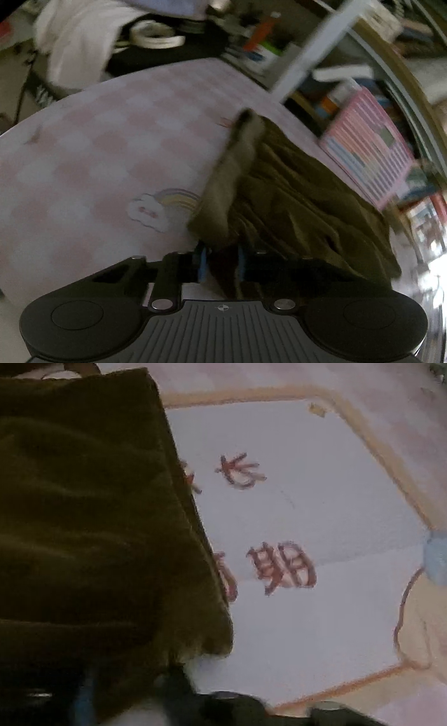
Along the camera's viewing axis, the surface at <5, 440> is 21.8 cm out.
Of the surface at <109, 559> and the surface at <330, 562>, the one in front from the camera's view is the surface at <109, 559>.
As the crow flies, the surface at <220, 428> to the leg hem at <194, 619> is 14.8 cm.
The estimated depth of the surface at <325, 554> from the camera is 21.8 cm.
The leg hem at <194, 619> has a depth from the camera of 15.2 cm.
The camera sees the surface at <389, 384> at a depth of 34.8 cm.
